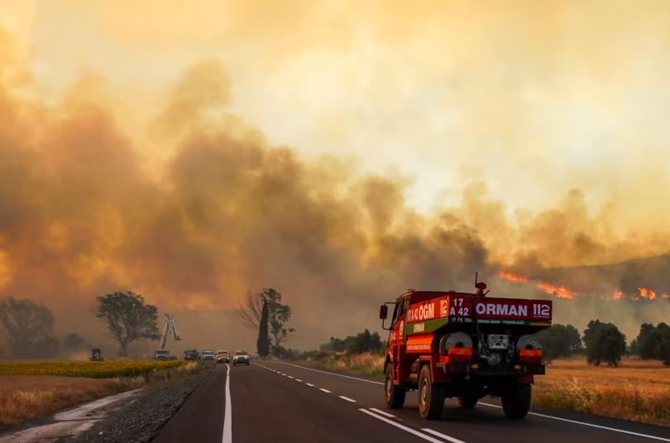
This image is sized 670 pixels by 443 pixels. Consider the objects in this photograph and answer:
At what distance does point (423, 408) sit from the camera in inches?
601

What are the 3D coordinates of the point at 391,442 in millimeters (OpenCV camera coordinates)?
(1000, 3904, 10906)

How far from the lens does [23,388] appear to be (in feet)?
113

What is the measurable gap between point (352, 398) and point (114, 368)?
140 feet

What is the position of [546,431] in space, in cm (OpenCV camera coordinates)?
(448, 444, 1310)

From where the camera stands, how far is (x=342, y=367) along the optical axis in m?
56.5

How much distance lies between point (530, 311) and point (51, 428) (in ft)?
42.0

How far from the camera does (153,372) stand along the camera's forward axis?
4881 cm

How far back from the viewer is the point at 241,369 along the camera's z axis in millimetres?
55812

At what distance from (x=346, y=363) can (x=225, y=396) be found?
38951 mm

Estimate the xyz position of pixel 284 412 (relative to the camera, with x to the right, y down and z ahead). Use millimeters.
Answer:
(-1366, 5141, 16594)

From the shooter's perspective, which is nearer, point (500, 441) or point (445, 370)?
point (500, 441)

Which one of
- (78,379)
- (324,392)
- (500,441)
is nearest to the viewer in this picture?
(500,441)

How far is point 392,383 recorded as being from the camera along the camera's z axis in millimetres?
18297

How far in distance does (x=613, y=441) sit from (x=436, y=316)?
193 inches

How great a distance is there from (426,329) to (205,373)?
1477 inches

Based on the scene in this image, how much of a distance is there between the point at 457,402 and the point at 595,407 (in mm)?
4699

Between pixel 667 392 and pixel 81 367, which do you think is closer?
pixel 667 392

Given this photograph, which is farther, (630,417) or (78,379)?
(78,379)

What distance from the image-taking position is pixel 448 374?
585 inches

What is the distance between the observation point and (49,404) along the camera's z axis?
78.9ft

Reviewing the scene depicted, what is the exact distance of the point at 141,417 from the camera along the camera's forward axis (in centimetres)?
1669

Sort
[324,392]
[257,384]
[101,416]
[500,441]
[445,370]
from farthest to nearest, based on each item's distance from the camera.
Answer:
[257,384] → [324,392] → [101,416] → [445,370] → [500,441]
